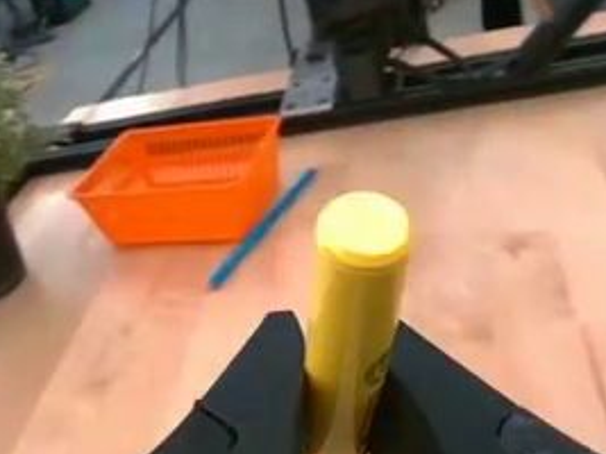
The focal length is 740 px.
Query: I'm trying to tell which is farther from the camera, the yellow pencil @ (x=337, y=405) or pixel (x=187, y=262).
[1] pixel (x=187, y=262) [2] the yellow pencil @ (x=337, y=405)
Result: [1]
